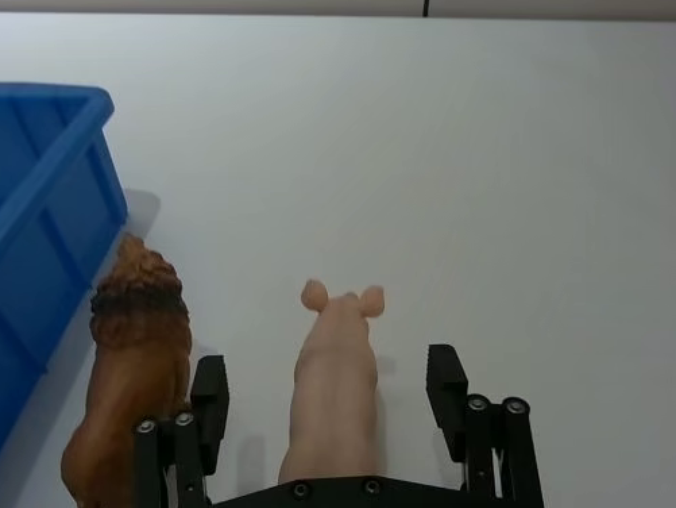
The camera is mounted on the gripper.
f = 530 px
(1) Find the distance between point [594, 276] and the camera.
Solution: 0.271 m
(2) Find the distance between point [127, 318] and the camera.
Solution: 0.176 m
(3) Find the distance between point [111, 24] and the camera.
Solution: 0.464 m
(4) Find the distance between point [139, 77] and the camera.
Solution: 0.405 m
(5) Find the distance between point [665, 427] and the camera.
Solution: 0.219 m
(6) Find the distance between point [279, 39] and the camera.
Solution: 0.442 m
